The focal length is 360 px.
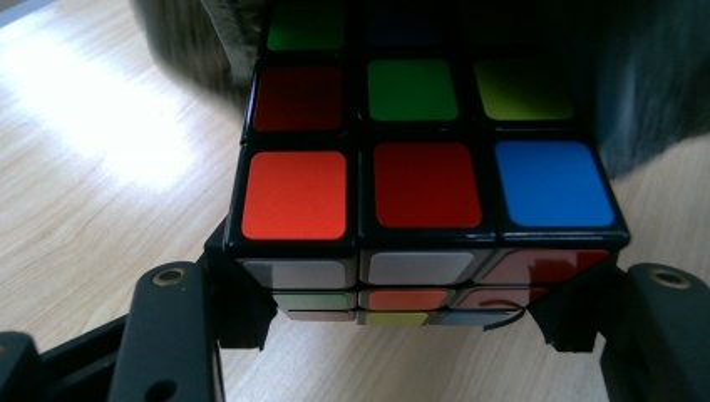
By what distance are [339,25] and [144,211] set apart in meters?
0.167

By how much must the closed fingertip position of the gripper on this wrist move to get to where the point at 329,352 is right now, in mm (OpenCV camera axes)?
(-20, 59, 34)

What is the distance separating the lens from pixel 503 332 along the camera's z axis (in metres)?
0.144

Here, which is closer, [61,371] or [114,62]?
[61,371]

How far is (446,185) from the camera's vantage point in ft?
0.209

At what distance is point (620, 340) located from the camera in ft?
0.220

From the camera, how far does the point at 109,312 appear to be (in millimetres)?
165

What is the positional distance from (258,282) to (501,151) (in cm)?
5.3

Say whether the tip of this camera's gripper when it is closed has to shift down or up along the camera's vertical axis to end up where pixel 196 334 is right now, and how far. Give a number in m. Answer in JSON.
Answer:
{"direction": "down", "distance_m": 0.019}

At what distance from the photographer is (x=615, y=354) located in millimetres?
68

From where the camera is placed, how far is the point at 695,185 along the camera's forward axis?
17.4cm

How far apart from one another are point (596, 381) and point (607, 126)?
109mm

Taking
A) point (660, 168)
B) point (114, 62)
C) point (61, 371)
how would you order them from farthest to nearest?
point (114, 62)
point (660, 168)
point (61, 371)

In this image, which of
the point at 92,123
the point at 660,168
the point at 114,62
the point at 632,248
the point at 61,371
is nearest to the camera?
the point at 61,371

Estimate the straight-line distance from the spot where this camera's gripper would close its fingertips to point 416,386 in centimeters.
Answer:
7.3

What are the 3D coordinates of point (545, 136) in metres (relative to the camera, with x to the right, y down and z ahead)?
(0.035, -0.012, 0.067)

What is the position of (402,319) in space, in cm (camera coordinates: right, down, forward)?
(1.3, 3.2, 10.0)

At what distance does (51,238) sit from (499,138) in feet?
0.752

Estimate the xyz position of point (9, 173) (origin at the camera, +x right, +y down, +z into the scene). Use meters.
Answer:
(-0.215, -0.017, 0.225)

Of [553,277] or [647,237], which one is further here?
[647,237]

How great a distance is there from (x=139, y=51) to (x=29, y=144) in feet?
0.357

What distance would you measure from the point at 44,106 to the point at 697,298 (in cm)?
35.9

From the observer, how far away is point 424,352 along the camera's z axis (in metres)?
0.142

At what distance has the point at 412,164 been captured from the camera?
6.6 centimetres

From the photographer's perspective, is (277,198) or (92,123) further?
(92,123)

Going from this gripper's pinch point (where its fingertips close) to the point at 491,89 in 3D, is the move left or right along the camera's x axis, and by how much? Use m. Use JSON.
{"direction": "right", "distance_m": 0.017}

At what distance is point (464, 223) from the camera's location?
0.198 feet
